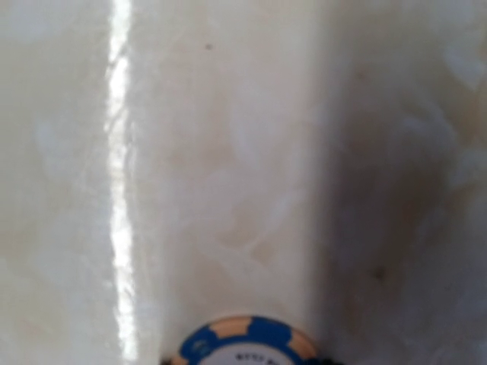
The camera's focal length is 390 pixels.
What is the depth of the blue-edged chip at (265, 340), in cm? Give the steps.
Actual size ≈ 3.1 cm
Endpoints: (185, 340), (310, 340)
Size in the image = 310 - 185 = 125 px
Distance from the camera = focal length * actual size / size in the image = 390 * 3.1 / 125 = 9.7 cm
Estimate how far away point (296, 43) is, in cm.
7.8
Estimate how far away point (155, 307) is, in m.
0.09
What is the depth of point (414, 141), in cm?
8.2
